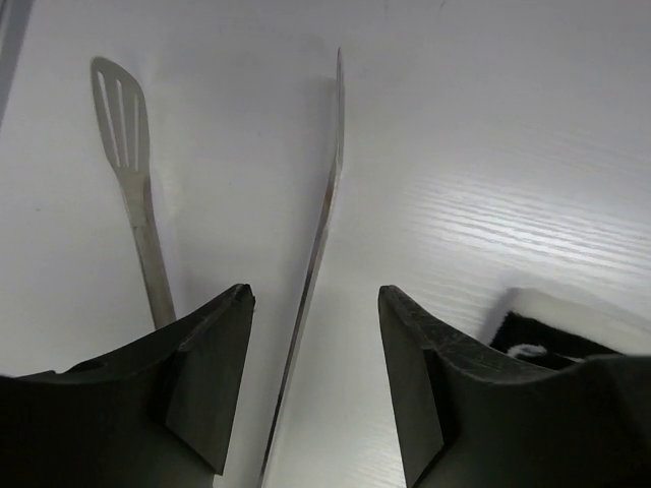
Q: If you measured from the camera, would the spot at pixel (76,185) or the spot at pixel (569,326) be closer?
A: spot at pixel (569,326)
Q: How far does the spot at pixel (142,231) lie from the point of view of this shot? [cm]
A: 22.0
Q: What distance is the spot at pixel (572,315) from the camera at? [cm]
A: 19.5
Q: What is the Euclidean distance between the spot at pixel (76,185) and the spot at pixel (319,151)? [cm]
A: 14.0
Q: Give me the range from the camera to the spot at pixel (273,348). [cm]
A: 21.2
Q: Need depth of the spot at pixel (319,151) from the camera. [cm]
A: 21.5
Q: What's the distance to the spot at pixel (296,378) from the camera position? [cm]
A: 21.1
